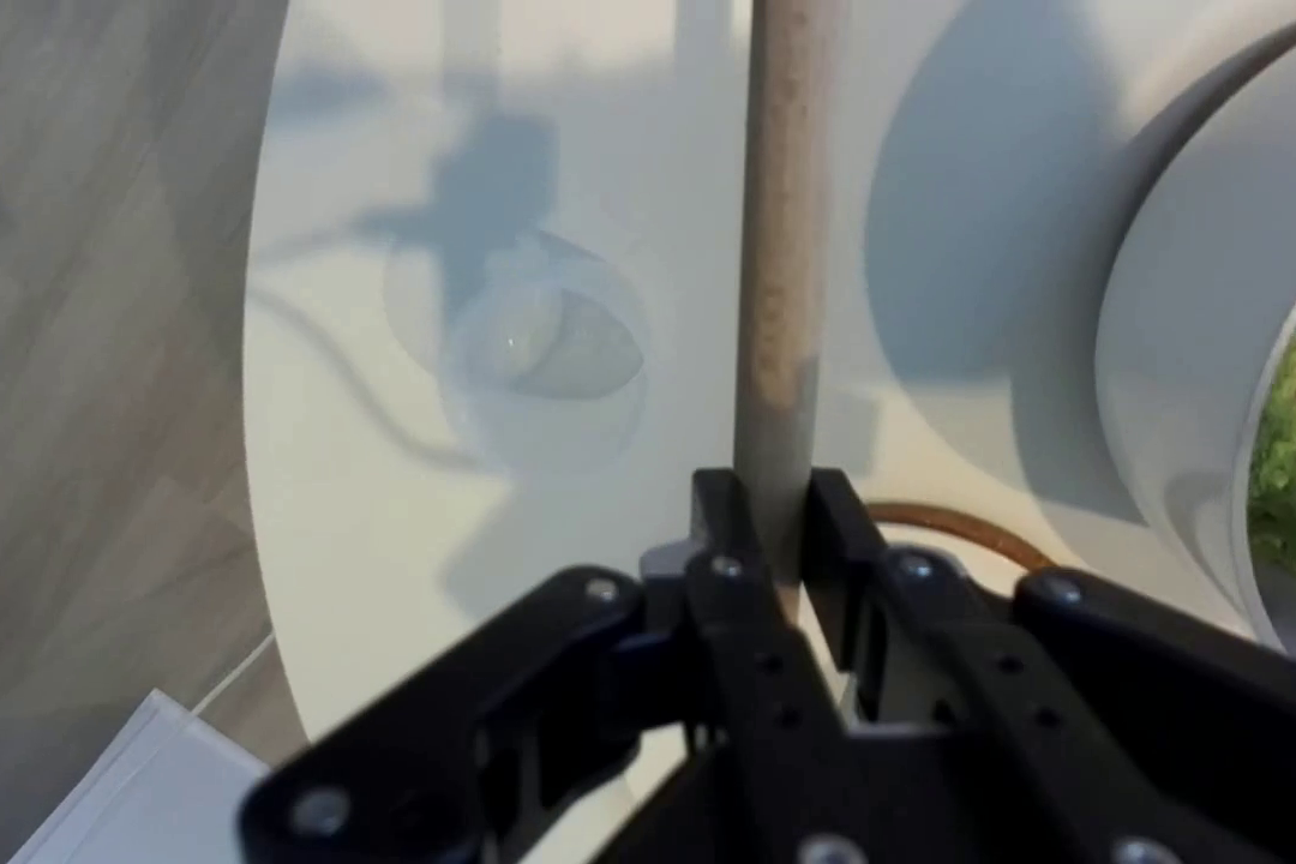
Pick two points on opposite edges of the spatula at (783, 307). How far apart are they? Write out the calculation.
Actual size: about 1.3 cm
Opposite edges: (741, 305), (821, 310)
Apparent size = sqrt((821 - 741)^2 + (310 - 305)^2) = 80 px
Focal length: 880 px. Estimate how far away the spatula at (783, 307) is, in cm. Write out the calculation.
Depth = focal length * actual size / apparent size = 880 * 1.3 / 80 = 14.3 cm
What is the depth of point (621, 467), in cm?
35.2
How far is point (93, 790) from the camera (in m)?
1.234
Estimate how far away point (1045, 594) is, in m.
0.118
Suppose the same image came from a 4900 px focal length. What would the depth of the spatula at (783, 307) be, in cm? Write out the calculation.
Depth = focal length * actual size / apparent size = 4900 * 1.3 / 80 = 79.6 cm
